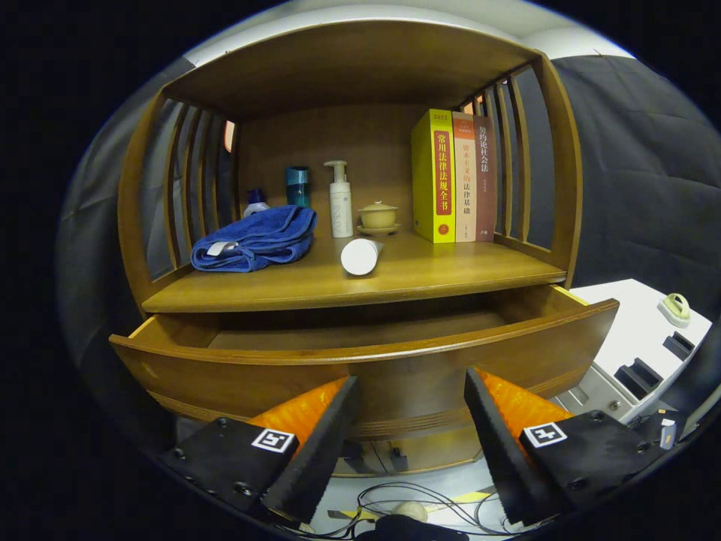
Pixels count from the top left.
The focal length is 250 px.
closest between the point at <351, 150> and the point at <352, 300>: point at <352, 300>
farther from viewpoint the point at <325, 416> vs the point at <400, 218>: point at <400, 218>
foreground pick, the point at <264, 218> vs the point at <544, 430>: point at <544, 430>
measured distance the point at <400, 218> to the point at <325, 416> (inches): 25
camera-to-point at <525, 162> distance (inches): 11
